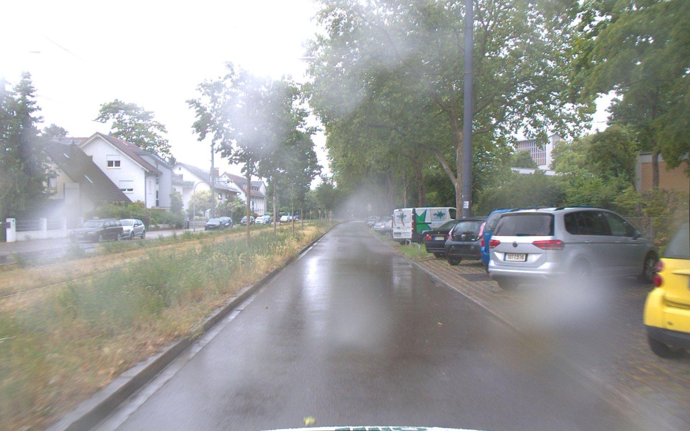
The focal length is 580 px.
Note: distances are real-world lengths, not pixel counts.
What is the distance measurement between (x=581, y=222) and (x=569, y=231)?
39 centimetres

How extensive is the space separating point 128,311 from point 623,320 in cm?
669

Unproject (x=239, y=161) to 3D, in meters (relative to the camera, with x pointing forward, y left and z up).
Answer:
(17.12, 3.29, 1.42)

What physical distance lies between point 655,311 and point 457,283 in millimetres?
7066

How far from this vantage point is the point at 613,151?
93.6ft

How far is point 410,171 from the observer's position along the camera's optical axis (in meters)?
49.8

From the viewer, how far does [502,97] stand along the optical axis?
3218 centimetres

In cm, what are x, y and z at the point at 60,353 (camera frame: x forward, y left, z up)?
(591, 296, -138)

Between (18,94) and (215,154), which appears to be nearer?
(215,154)

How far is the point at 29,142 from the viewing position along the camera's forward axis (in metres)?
36.9

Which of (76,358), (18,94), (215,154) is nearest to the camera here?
(76,358)

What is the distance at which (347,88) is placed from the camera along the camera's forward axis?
28.6m

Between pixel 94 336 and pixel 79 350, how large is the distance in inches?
37.6

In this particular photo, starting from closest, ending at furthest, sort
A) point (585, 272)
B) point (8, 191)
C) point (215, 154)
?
1. point (585, 272)
2. point (215, 154)
3. point (8, 191)

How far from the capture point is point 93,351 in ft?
18.9

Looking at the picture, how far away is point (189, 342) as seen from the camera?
6.78m

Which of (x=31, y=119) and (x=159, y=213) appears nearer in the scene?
(x=31, y=119)

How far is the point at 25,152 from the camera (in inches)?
1493

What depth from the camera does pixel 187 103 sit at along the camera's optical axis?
17.0 meters

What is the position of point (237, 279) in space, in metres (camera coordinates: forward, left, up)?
(11.78, 2.29, -1.31)

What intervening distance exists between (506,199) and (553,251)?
868 inches

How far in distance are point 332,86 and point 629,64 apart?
16.9 m

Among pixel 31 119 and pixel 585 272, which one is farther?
pixel 31 119
